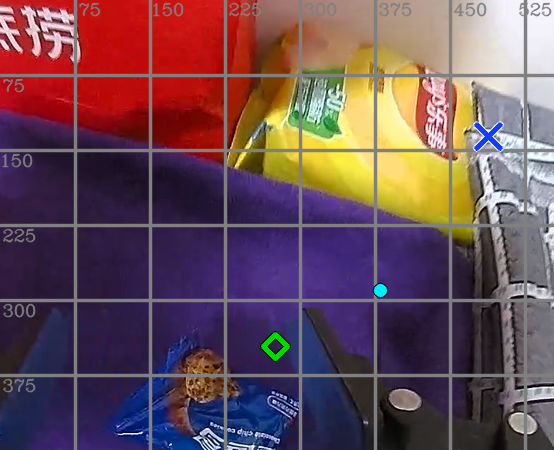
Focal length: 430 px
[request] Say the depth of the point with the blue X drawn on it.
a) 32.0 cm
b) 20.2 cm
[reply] b) 20.2 cm
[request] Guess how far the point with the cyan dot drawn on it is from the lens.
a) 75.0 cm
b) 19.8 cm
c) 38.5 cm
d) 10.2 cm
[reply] b) 19.8 cm
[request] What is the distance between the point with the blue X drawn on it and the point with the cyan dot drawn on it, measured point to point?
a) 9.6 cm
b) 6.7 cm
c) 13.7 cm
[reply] a) 9.6 cm
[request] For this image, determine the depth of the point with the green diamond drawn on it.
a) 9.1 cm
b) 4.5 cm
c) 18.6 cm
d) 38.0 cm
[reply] c) 18.6 cm
